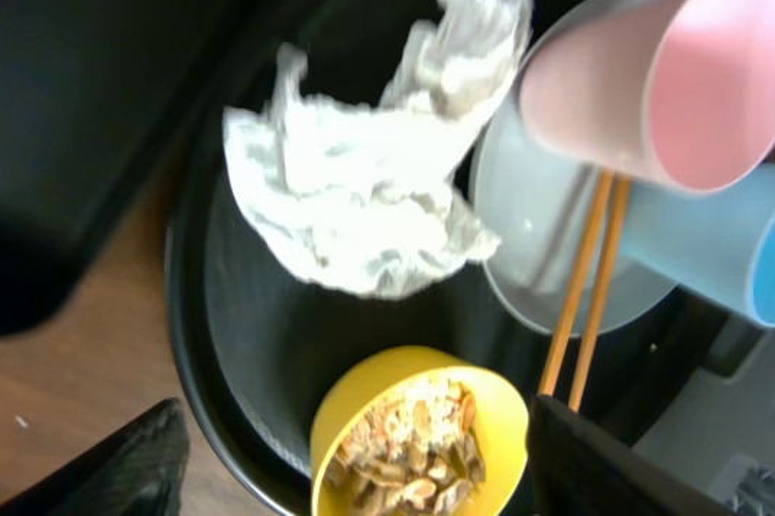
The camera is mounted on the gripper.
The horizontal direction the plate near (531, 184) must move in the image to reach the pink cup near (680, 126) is right.
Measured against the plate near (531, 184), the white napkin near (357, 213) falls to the left in the image.
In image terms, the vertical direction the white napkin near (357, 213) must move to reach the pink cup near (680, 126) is up.
